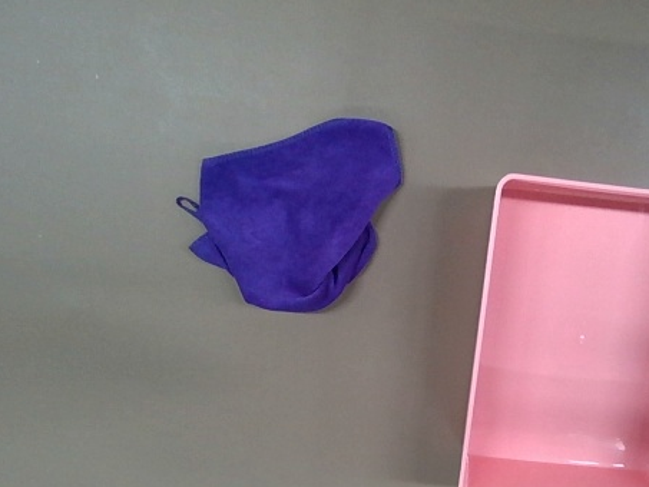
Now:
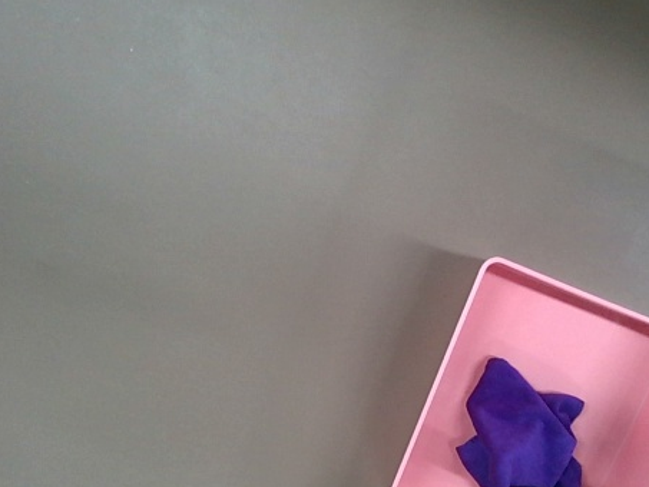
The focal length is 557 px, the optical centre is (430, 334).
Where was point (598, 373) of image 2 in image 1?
[637, 271]
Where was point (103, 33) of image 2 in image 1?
[66, 68]
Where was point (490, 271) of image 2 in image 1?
[505, 194]
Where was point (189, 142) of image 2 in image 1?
[178, 152]
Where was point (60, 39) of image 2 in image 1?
[28, 86]
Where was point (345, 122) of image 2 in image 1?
[322, 87]
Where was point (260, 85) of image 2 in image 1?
[229, 74]
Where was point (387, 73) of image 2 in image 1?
[349, 25]
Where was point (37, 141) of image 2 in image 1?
[37, 193]
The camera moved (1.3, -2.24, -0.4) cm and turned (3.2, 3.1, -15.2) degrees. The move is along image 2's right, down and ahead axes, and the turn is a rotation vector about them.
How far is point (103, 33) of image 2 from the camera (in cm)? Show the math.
Match in image 1: (66, 68)
Lens distortion: small
Without the rotation = (66, 68) rotated by (-3.2, -3.1, 15.2) degrees = (114, 7)
Disparity in y = 7 - 33 = -26 px
Pixels from centre = 7 - 334 = -327 px
Depth = (focal length * move down - pixels from centre * move ahead) / disparity = (557 * (-2.24) - (-327) * (-0.4)) / (-26) = (-1247.68 - 130.8) / (-26) = -1378.48 / (-26) = 53.0 cm
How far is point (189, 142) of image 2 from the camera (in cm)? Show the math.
Match in image 1: (178, 152)
Lens distortion: small
Without the rotation = (178, 152) rotated by (-3.2, -3.1, 15.2) degrees = (200, 118)
Disparity in y = 118 - 142 = -24 px
Pixels from centre = 118 - 334 = -216 px
Depth = (focal length * move down - pixels from centre * move ahead) / disparity = (557 * (-2.24) - (-216) * (-0.4)) / (-24) = (-1247.68 - 86.4) / (-24) = -1334.08 / (-24) = 55.6 cm
